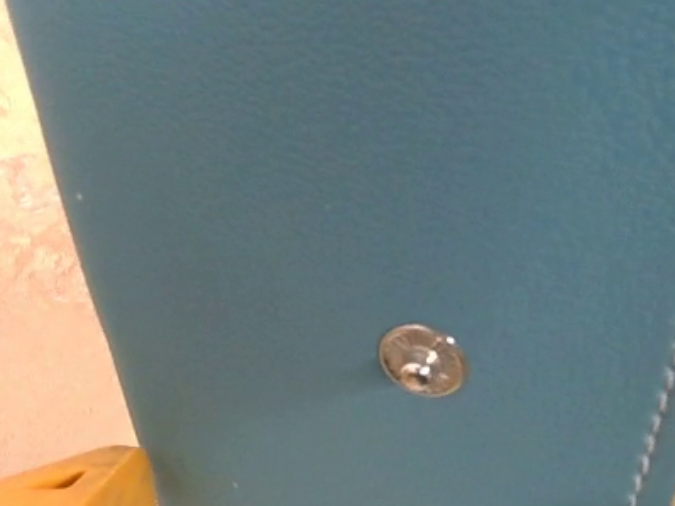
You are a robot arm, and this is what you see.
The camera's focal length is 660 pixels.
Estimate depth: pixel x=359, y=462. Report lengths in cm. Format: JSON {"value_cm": 7.8}
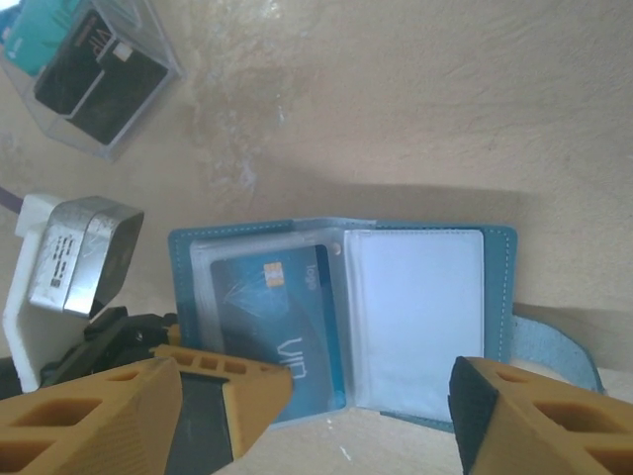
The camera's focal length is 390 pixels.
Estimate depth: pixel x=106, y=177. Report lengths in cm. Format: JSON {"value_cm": 32.3}
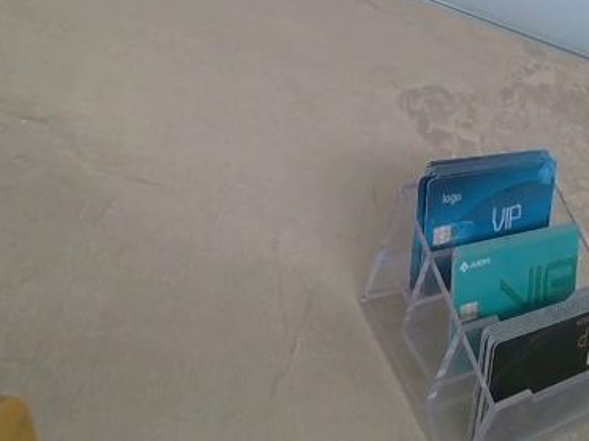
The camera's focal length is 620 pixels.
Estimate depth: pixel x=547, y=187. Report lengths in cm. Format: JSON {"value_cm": 31.1}
